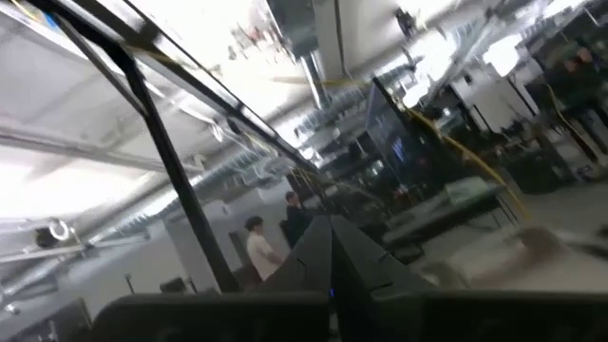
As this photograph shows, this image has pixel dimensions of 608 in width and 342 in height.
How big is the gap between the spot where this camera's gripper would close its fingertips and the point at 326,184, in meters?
5.42

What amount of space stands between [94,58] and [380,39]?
4.64m

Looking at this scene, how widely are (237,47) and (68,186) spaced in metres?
2.91

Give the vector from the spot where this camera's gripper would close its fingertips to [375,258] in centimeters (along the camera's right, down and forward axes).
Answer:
(0.7, 0.2, -3.7)

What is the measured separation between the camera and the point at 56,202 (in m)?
4.21

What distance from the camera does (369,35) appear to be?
4.50 meters

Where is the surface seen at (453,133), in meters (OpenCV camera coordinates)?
(2.791, -0.721, 5.619)

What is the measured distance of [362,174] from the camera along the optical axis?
18.018 ft

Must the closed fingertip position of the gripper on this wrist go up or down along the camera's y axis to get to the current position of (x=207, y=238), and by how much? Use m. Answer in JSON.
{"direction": "down", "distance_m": 0.160}

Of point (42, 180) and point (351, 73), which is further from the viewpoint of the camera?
point (351, 73)

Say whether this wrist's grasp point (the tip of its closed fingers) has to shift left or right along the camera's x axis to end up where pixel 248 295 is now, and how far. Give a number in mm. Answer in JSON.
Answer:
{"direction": "left", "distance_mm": 17}

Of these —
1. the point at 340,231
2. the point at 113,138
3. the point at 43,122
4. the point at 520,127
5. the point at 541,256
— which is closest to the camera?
the point at 340,231

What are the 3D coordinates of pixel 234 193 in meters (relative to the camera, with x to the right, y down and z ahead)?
(-1.214, 0.371, 5.572)

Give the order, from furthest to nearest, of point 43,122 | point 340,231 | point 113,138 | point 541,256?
point 113,138
point 43,122
point 541,256
point 340,231

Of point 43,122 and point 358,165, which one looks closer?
point 43,122

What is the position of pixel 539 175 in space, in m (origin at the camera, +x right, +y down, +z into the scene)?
(3.529, 0.037, 4.523)

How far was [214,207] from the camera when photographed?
5.51 metres

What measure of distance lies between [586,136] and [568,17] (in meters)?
1.81

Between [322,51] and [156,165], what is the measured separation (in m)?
2.85

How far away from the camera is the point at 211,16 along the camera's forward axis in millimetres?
2823

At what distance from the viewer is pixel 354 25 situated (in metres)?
4.09

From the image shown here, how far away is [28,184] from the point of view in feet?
11.61

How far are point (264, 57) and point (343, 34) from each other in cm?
139.3

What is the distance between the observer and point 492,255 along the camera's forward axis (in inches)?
12.13

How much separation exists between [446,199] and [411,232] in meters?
0.25

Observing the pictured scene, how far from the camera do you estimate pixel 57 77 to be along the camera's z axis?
8.486 feet

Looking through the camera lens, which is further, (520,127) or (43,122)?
(520,127)
